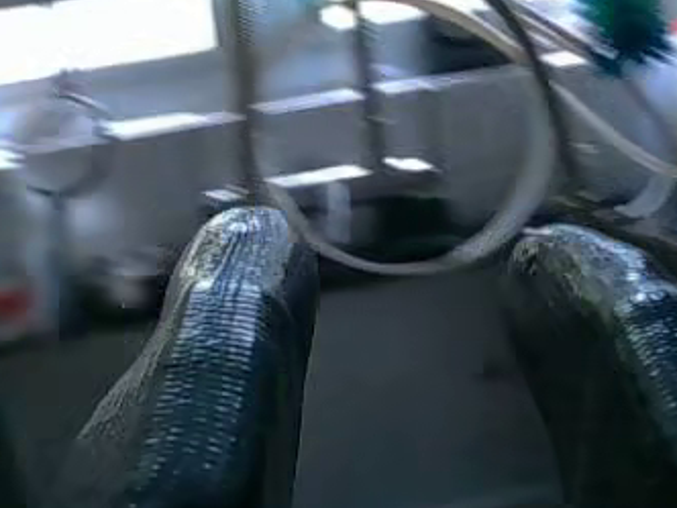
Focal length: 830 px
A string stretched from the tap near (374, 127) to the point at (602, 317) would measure 569 millimeters.
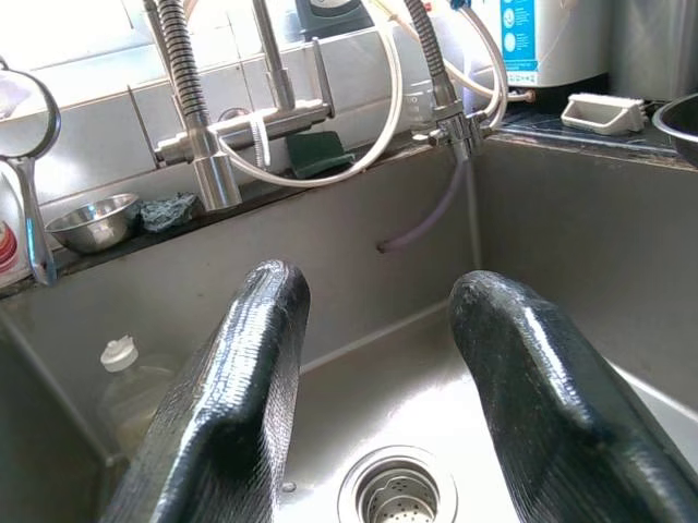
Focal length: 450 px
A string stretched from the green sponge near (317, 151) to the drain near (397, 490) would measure 364 millimeters.
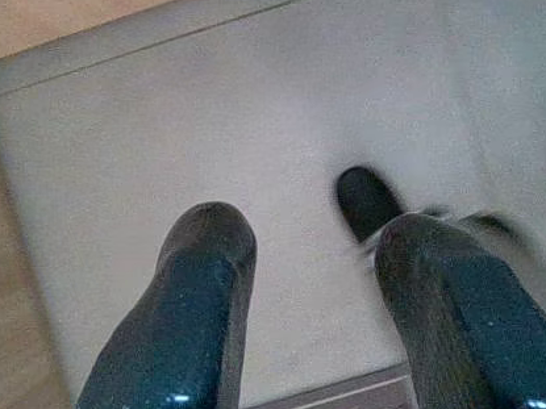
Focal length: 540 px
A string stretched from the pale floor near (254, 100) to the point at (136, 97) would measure 149 millimeters.
